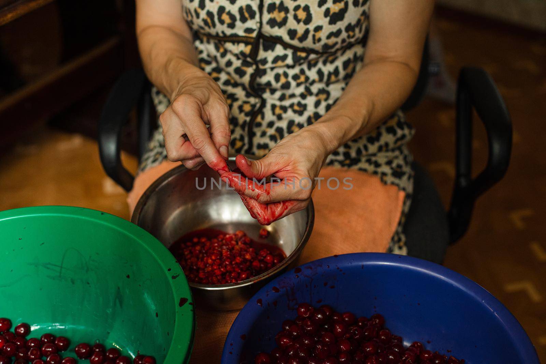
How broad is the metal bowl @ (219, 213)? 22.0 centimeters
